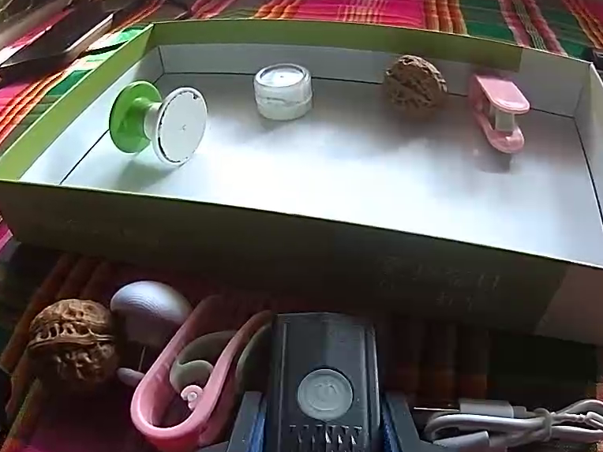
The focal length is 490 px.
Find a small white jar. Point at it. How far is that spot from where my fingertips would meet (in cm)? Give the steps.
Where the fingertips would meet: pixel (321, 419), depth ≈ 12.9 cm
Small white jar: pixel (281, 92), depth ≈ 21.0 cm
Ahead = object depth − fingertip depth = 21.0 − 12.9 = 8.1 cm
Right of the fingertips ≈ -1.8 cm
Down from the fingertips ≈ -12.4 cm
Distance = √(ahead² + right² + down²) = √(8.1² + (-1.8)² + (-12.4)²) = 14.9 cm
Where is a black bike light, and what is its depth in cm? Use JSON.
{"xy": [324, 434], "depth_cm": 10.4}
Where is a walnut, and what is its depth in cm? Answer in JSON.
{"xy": [415, 86], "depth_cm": 20.2}
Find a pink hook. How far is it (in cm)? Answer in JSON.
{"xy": [173, 434], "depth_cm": 11.1}
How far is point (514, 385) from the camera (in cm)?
13.3
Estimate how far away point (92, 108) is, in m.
0.209
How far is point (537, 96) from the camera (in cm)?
21.8
